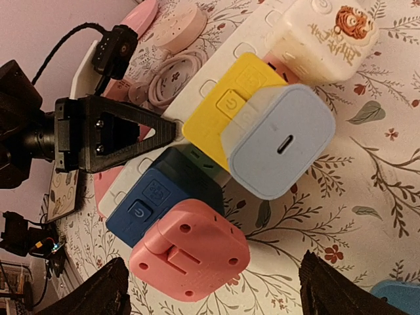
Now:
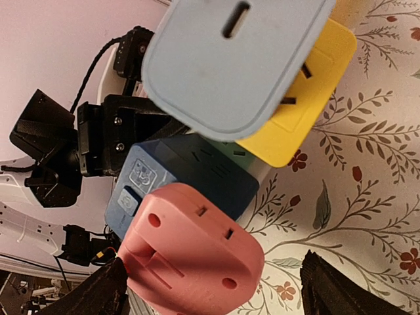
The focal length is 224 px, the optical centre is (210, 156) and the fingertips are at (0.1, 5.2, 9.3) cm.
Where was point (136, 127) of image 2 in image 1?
[113, 130]
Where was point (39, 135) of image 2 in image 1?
[9, 110]
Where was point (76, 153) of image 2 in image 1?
[37, 138]
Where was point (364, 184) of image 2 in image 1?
[298, 196]
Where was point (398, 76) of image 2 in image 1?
[336, 119]
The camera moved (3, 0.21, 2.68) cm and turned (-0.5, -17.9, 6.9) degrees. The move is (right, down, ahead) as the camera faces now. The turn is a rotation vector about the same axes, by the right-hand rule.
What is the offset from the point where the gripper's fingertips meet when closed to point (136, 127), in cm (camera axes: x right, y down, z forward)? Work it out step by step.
Match in image 1: (113, 130)
Lens distortion: too large to triangulate
Estimated depth ≈ 17.4 cm
Right of the camera ≈ -6.0 cm
Down from the camera ≈ -2.3 cm
Offset = (right, down, depth) - fingertips = (-6.0, -2.3, 17.4) - (0.1, 5.2, 9.3) = (-6.1, -7.5, 8.1) cm
Between the fingers? no
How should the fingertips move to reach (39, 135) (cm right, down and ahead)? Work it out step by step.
Match in image 1: (9, 110)
Lens distortion: too large to triangulate
Estimated depth ≈ 18.7 cm
Right of the camera ≈ -17.9 cm
Down from the camera ≈ -2.2 cm
Offset = (right, down, depth) - fingertips = (-17.9, -2.2, 18.7) - (0.1, 5.2, 9.3) = (-18.0, -7.4, 9.4) cm
Between the fingers? no
